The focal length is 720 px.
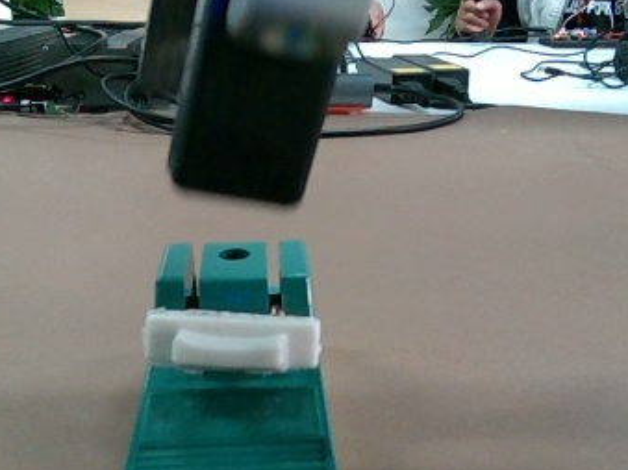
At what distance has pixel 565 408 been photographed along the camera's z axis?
0.214 meters

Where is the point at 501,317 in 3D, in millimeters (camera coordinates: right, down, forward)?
(71, 31, 271)

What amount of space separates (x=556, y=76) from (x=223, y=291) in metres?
0.802

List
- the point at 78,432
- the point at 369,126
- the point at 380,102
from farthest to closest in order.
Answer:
1. the point at 380,102
2. the point at 369,126
3. the point at 78,432

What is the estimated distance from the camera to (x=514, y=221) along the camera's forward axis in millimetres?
375

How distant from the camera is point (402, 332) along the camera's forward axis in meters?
0.259

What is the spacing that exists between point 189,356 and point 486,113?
1.768ft

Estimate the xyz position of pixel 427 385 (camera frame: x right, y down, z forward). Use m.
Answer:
(0.036, 0.048, 0.226)

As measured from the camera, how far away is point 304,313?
18.5 cm

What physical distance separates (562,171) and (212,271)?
1.100 ft

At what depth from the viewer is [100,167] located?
1.537 feet

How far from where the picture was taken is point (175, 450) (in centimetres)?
14.7

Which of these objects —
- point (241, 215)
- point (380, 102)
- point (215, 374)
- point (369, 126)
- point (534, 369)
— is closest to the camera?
point (215, 374)

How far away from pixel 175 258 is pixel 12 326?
0.099 meters

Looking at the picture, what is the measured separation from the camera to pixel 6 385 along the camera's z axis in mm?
224

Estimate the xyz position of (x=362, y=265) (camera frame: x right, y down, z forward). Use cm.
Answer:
(2.1, 1.4, 31.8)

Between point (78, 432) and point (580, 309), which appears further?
point (580, 309)

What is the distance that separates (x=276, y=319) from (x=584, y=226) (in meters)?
0.254

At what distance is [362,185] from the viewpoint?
0.432 metres

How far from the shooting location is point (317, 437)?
0.495 ft

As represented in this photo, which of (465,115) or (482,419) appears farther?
(465,115)

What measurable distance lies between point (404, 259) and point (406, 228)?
0.132 ft

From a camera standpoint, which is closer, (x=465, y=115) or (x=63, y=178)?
(x=63, y=178)
